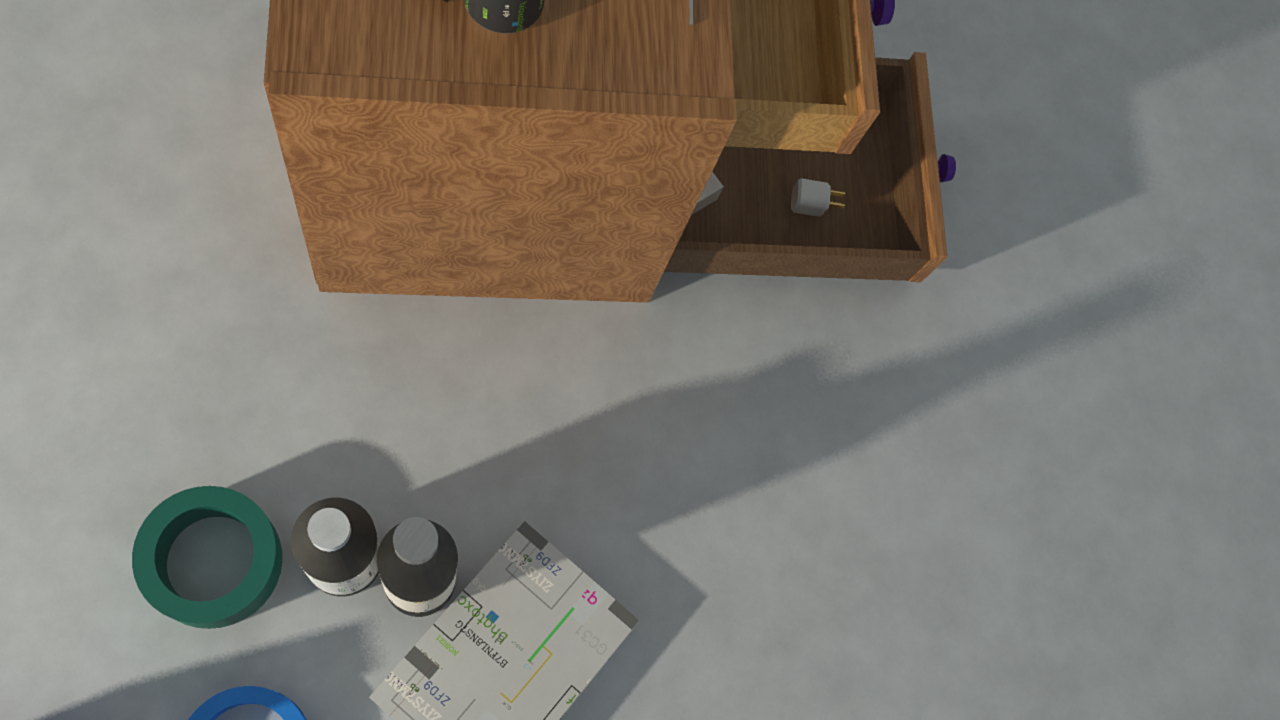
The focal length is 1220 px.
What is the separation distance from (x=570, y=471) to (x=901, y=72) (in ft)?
1.668

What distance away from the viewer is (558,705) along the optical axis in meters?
1.005

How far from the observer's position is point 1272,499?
1.194 m

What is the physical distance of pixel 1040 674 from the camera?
3.624 ft

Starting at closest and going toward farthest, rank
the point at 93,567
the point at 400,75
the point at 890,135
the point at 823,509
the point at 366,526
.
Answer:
the point at 400,75
the point at 366,526
the point at 93,567
the point at 823,509
the point at 890,135

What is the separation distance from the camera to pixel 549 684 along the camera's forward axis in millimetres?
1009

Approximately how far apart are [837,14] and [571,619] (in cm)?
53.1

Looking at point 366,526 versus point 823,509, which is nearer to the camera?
point 366,526

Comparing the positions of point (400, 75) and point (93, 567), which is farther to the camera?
point (93, 567)

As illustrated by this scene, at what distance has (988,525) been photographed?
3.738 feet

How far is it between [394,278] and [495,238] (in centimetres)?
13.0

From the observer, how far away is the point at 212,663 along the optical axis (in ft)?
3.270

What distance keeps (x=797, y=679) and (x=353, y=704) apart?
380 mm

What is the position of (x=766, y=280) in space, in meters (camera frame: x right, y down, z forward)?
(0.122, -0.077, 1.178)

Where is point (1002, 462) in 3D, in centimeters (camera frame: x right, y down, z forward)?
(34.5, 9.8, 116.1)

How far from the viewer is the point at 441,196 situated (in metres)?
0.917

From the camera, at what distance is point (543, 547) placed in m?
1.042
